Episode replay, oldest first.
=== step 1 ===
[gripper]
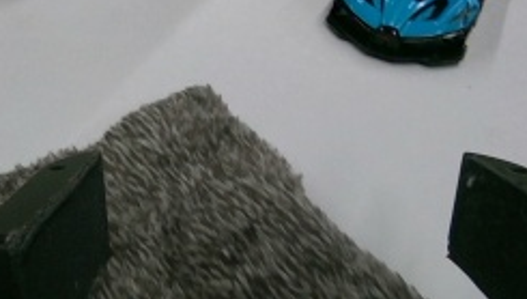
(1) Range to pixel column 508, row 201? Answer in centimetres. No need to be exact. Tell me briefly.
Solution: Close to 9cm.
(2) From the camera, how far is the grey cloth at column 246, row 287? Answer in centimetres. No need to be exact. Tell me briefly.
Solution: Roughly 13cm.
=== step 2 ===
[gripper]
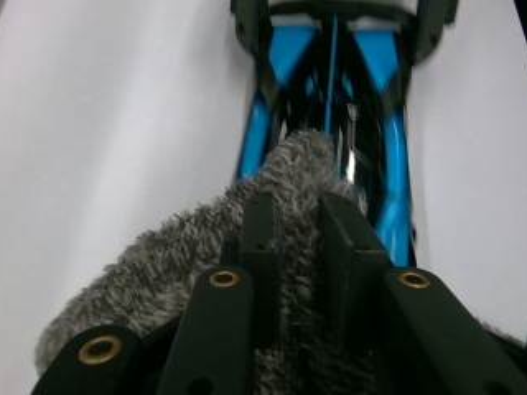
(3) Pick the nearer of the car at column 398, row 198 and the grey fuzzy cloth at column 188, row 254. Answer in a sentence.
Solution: Pretty sure it's the grey fuzzy cloth.
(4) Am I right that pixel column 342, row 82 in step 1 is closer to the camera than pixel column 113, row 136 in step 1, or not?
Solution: No
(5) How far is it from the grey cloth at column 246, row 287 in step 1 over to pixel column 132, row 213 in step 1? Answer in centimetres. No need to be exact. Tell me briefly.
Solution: Looks like 4cm.
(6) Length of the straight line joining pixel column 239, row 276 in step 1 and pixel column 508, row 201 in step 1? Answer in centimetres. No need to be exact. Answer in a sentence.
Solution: The distance is about 7cm.
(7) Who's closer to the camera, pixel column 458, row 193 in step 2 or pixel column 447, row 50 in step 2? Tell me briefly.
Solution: pixel column 458, row 193 in step 2
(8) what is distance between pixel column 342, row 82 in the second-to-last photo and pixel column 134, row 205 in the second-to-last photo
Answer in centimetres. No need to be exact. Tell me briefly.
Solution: About 11cm, straight-line.
